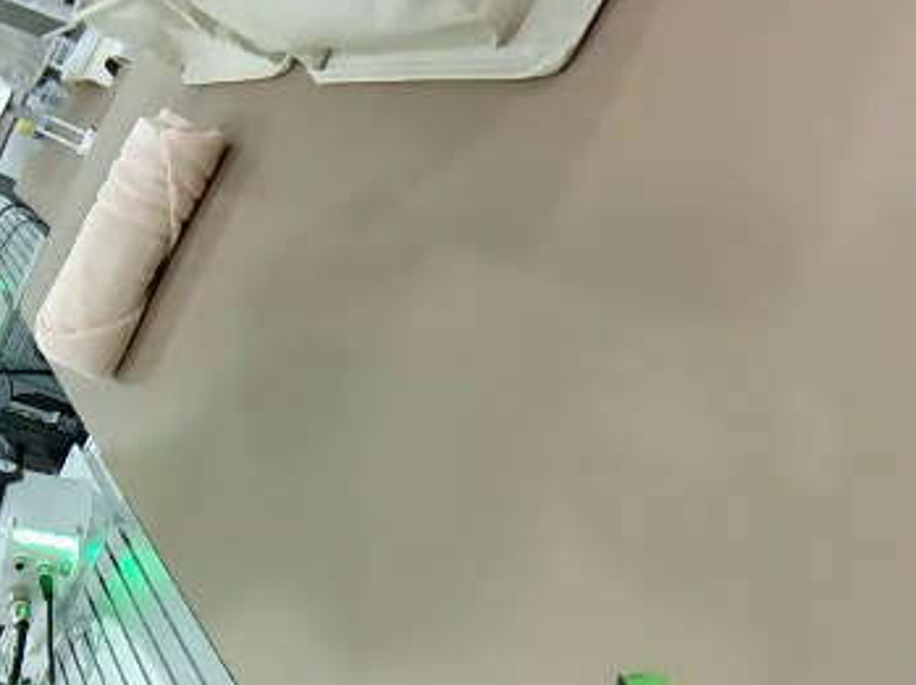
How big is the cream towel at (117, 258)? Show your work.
Physical size ≈ 21.3 cm
Edges: (65, 366), (185, 121)
Size in pixels = sqrt((185 - 65)^2 + (366 - 121)^2) = 273 px
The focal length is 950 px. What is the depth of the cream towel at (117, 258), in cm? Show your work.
Depth = focal length * physical size / size in pixels = 950 * 21.3 / 273 = 74.1 cm
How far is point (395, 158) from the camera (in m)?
0.498
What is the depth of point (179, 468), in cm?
58.9
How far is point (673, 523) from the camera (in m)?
0.282
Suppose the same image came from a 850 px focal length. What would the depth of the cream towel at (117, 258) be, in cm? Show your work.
Depth = focal length * physical size / size in pixels = 850 * 21.3 / 273 = 66.3 cm
